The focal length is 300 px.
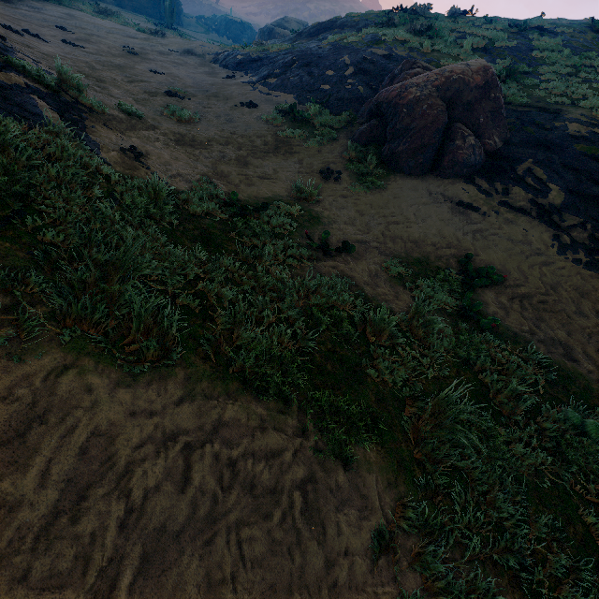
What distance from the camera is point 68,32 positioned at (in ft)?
44.9

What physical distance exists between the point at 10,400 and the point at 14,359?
240 millimetres

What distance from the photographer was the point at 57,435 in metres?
1.51

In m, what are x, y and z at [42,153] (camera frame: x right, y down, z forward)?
(-2.63, -1.49, 3.07)

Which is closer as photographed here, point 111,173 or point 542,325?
point 111,173

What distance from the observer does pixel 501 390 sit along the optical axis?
11.4 feet

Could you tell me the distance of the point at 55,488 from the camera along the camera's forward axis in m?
1.39

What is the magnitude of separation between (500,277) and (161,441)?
18.6ft

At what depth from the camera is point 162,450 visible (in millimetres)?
1726

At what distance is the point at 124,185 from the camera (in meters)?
3.51

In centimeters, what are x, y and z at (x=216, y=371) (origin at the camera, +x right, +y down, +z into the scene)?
(-64, 56, 233)

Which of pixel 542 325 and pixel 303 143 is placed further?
pixel 303 143

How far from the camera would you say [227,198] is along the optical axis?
16.3 ft

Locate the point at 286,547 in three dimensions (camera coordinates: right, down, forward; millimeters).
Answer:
(-71, 1396, 1688)

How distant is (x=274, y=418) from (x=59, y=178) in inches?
123

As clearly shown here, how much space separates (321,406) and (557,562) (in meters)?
2.11

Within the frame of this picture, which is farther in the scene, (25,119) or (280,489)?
(25,119)

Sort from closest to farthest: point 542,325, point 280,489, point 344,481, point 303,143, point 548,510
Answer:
1. point 280,489
2. point 344,481
3. point 548,510
4. point 542,325
5. point 303,143

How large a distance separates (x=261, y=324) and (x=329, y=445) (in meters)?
1.29

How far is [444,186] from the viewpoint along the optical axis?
311 inches

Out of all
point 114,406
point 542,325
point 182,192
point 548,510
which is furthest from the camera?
point 542,325

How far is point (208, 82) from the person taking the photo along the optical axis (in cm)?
1367

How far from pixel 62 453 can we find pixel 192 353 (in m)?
0.97
